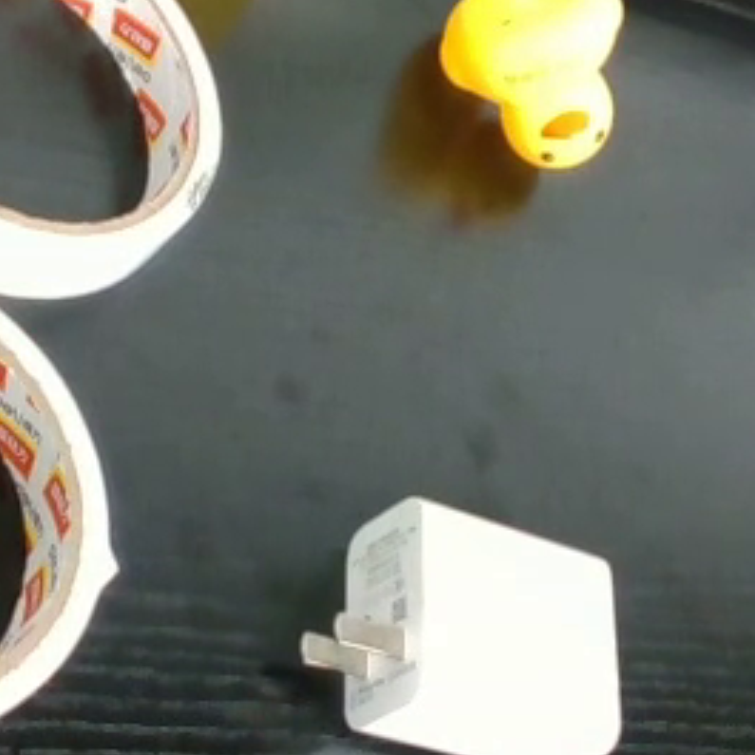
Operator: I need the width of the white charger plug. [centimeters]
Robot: 6.2 cm
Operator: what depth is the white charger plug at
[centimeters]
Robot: 35.4 cm
